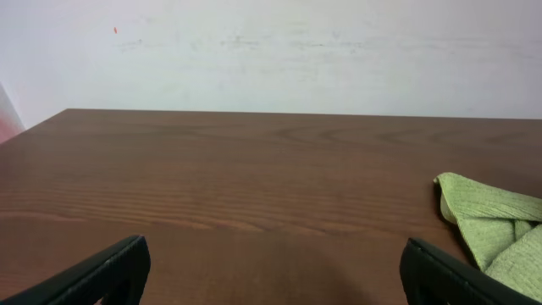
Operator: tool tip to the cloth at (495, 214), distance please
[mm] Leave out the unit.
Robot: 366
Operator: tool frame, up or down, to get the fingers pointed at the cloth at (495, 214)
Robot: down
